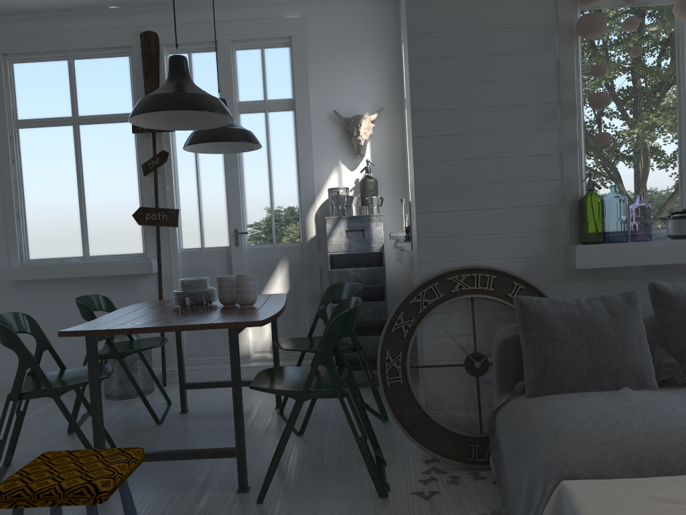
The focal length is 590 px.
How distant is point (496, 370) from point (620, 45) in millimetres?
2059

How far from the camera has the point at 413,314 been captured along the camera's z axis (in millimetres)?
3452

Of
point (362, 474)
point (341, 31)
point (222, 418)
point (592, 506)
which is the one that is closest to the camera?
point (592, 506)

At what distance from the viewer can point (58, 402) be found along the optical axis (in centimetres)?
338

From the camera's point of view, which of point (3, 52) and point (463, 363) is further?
point (3, 52)

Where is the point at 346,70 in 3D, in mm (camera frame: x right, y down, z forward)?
(36, -1919, 5775)

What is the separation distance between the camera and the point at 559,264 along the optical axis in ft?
11.5

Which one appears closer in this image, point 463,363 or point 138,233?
point 463,363

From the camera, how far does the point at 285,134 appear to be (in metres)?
5.88

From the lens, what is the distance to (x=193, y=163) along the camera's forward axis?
5917mm

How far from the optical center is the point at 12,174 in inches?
232

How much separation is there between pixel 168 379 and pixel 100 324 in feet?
8.27

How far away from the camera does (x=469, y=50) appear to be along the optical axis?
3.45m

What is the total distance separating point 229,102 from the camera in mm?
5796

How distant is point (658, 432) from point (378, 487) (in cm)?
135

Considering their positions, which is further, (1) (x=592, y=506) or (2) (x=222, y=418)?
(2) (x=222, y=418)

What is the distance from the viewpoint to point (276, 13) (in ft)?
18.9

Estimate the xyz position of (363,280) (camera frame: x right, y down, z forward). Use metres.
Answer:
(0.18, 0.11, 5.22)

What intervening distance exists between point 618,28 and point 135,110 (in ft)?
9.51

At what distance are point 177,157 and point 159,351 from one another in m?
1.94

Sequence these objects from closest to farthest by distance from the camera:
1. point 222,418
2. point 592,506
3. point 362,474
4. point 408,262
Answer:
point 592,506 → point 362,474 → point 408,262 → point 222,418

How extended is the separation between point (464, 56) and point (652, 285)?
164cm

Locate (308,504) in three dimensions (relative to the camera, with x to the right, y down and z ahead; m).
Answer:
(-0.18, 1.20, 3.01)
